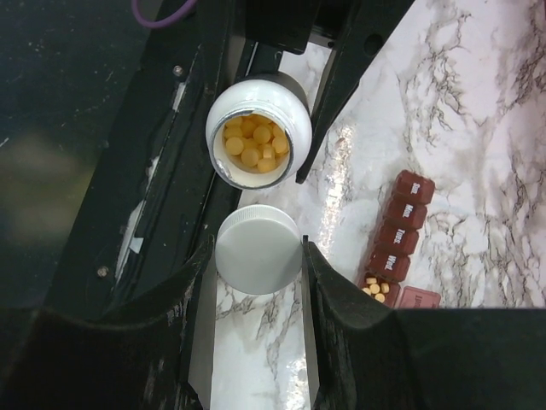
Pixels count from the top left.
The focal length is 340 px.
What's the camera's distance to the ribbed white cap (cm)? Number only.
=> 14.2
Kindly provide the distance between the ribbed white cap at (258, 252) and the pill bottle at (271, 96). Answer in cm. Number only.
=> 6.7
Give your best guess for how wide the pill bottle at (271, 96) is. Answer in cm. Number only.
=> 4.7
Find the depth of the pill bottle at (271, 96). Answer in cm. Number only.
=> 14.5
